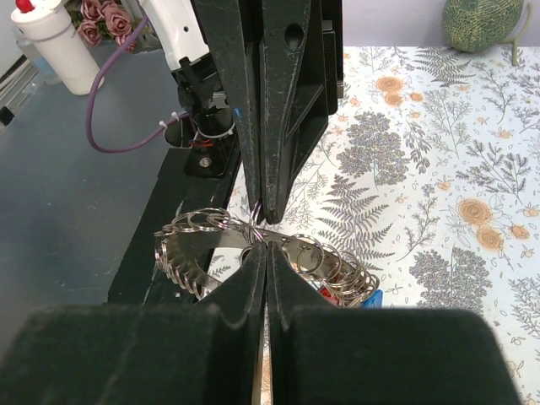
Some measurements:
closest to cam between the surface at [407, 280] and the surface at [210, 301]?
the surface at [210, 301]
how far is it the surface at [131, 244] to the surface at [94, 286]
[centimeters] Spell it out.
seven centimetres
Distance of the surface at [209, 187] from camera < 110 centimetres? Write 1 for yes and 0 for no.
1
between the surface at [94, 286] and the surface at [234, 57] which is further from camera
the surface at [94, 286]
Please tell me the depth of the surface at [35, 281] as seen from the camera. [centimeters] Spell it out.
forty-six centimetres
